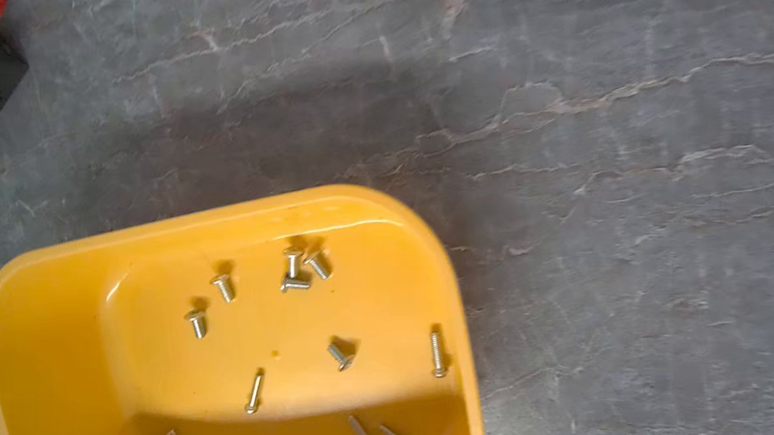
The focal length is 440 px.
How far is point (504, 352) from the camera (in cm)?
24.7
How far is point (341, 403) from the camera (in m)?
0.263
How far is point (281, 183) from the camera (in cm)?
25.4
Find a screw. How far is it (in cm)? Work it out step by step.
Position in the image: (436, 338)
Edge pixels: (436, 330), (439, 377)
Apparent size = √((439 − 436)² + (377 − 330)²) = 47 px
Actual size ≈ 2.5 cm
Depth = focal length × actual size ÷ apparent size = 440 × 2.5 ÷ 47 = 23.4 cm
